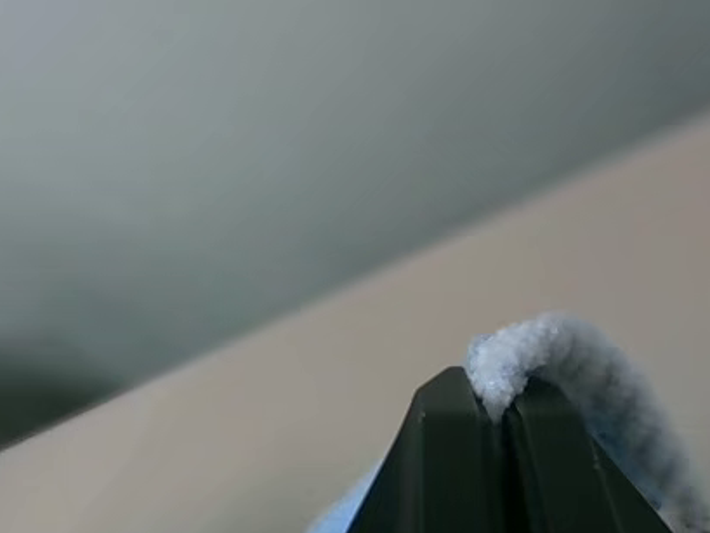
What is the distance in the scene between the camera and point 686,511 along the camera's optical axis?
92 millimetres

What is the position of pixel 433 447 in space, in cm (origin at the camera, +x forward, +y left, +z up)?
(6.9, -0.8, -1.9)

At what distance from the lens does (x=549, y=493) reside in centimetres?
6.3

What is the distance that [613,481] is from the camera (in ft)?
0.215

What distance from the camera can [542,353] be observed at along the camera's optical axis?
8.5 cm

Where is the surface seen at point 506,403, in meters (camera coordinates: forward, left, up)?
(0.078, -0.018, -0.016)

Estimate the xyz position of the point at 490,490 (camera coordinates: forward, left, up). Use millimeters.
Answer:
(65, -13, -22)

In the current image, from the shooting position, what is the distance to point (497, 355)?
8.4cm

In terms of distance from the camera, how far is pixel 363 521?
0.217 feet

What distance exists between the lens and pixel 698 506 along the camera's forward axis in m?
0.093

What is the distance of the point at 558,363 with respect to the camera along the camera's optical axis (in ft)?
0.286

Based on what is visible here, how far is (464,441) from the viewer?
2.75 inches
